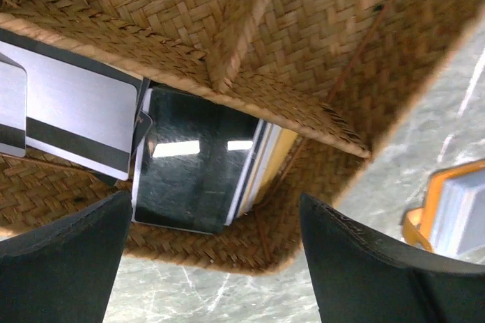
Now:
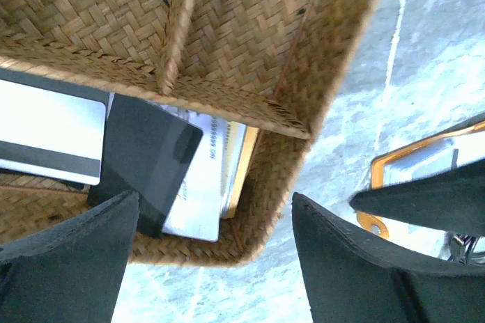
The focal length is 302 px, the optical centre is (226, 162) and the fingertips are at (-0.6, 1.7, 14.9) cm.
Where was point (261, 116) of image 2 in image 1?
[319, 126]
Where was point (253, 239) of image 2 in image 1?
[282, 250]
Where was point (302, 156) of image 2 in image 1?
[356, 175]
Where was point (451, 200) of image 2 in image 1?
out of view
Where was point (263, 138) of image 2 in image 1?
[308, 143]
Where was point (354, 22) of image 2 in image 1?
[450, 31]
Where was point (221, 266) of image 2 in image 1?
[246, 274]
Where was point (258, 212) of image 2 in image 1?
[291, 222]
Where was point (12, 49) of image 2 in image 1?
[57, 19]
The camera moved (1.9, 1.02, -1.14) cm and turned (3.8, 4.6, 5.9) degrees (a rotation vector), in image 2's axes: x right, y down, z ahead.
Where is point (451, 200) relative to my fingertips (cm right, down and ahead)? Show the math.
In image 1: out of view, so can't triangulate
Estimated depth: about 14.9 cm
Right of the camera: about 11.3 cm
Down from the camera: about 1.9 cm
Offset = (right, down, depth) - fingertips = (11.3, 1.9, 14.9) - (-0.6, 1.7, 14.9) = (11.9, 0.2, 0.0) cm
Between the fingers? no
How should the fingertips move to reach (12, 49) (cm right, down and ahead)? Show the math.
In image 1: (57, 19)
Lens distortion: small
With the camera's turn undone = (57, 19) rotated by (-3.8, -4.6, -5.9) degrees = (15, 56)
Shift in y = 56 - 49 = 7 px, too small to triangulate
Estimated depth: about 13.0 cm
Right of the camera = (x - centre x) * depth / focal length = (12 - 226) * 13.0 / 302 = -9.2 cm
Down from the camera = (y - centre y) * depth / focal length = (49 - 162) * 13.0 / 302 = -4.9 cm
Offset = (right, down, depth) - fingertips = (-9.2, -4.9, 13.0) - (-0.6, 1.7, 14.9) = (-8.6, -6.6, -1.9) cm
Between the fingers? no
